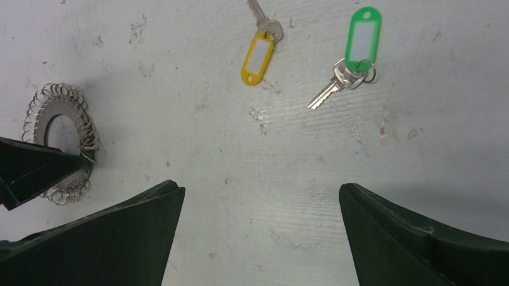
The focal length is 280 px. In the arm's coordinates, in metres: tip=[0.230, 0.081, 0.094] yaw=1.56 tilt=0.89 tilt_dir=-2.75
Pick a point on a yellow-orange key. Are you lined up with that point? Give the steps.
Yellow-orange key: pixel (262, 45)
Where the gripper would land if lowered straight down: (310, 164)
Gap right in the picture ≈ -0.044 m
Gap up in the picture ≈ 0.105 m
Picture right, in the arm's axes = (cos(yaw), sin(yaw)) = (cos(1.56), sin(1.56)) = (0.011, 1.000)
Picture up, in the arm's axes = (-sin(yaw), cos(yaw)) = (-1.000, 0.011)
Move = gap right * picture right + gap up * picture up = -0.044 * (0.011, 1.000) + 0.105 * (-1.000, 0.011) = (-0.105, -0.043) m
Target = tip + move = (0.230, 0.081) + (-0.105, -0.043) = (0.125, 0.038) m
Length of the move = sqrt((-0.105)^2 + (-0.043)^2) = 0.113 m
Lined up (within 0.02 m)? 0.113 >= 0.02, so no
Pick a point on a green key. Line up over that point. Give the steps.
Green key: pixel (362, 40)
Where the gripper would land if lowered straight down: (310, 164)
Gap right in the picture ≈ 0.041 m
Gap up in the picture ≈ 0.098 m
Picture right, in the arm's axes = (cos(yaw), sin(yaw)) = (cos(1.56), sin(1.56)) = (0.011, 1.000)
Picture up, in the arm's axes = (-sin(yaw), cos(yaw)) = (-1.000, 0.011)
Move = gap right * picture right + gap up * picture up = 0.041 * (0.011, 1.000) + 0.098 * (-1.000, 0.011) = (-0.098, 0.042) m
Target = tip + move = (0.230, 0.081) + (-0.098, 0.042) = (0.132, 0.123) m
Length of the move = sqrt((-0.098)^2 + 0.042^2) = 0.107 m
Lined up before moving (within 0.02 m)? 0.107 >= 0.02, so no
